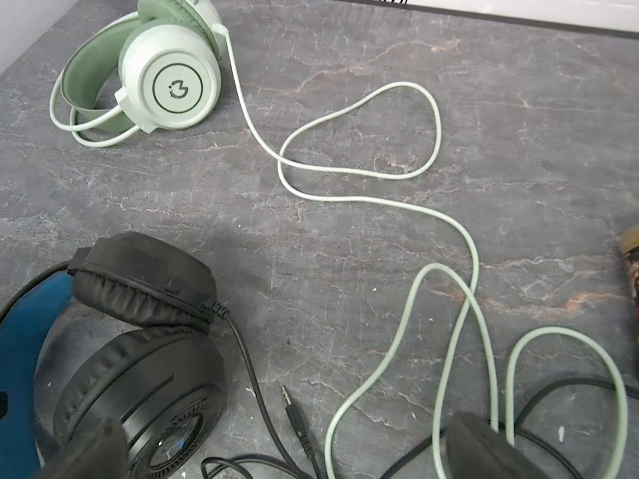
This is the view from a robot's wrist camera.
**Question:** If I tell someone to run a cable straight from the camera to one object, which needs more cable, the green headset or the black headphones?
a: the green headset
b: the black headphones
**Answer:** a

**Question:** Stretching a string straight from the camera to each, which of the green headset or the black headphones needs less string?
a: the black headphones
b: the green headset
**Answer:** a

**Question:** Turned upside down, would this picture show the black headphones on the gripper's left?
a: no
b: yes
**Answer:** a

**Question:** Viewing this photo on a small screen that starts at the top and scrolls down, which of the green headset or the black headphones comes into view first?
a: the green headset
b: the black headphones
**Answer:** a

